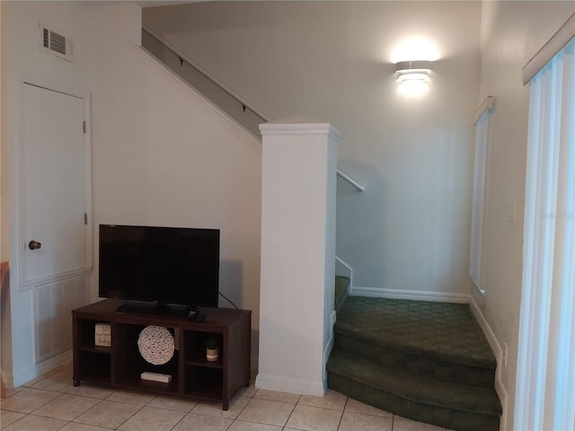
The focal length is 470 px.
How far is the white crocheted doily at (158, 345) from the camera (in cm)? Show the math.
Opposite edges: (155, 325), (155, 365)
Real span ≈ 26.7 cm
Span in pixels = 365 - 325 = 40 px
Distance from the camera = focal length * real span / span in pixels = 470 * 26.7 / 40 = 313.7 cm
